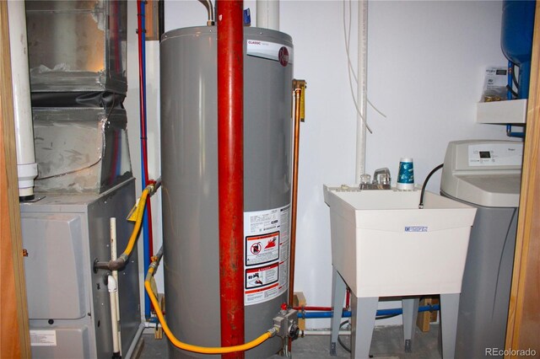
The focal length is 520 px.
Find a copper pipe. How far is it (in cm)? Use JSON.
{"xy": [294, 197], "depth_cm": 219.3}
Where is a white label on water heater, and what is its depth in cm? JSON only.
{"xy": [266, 254], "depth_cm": 190.3}
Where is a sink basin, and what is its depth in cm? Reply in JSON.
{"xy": [398, 241], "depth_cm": 193.7}
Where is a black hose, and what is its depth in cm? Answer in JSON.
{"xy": [426, 183], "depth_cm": 249.9}
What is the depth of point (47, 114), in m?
1.99
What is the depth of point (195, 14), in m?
2.37
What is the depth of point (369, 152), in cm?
255.8
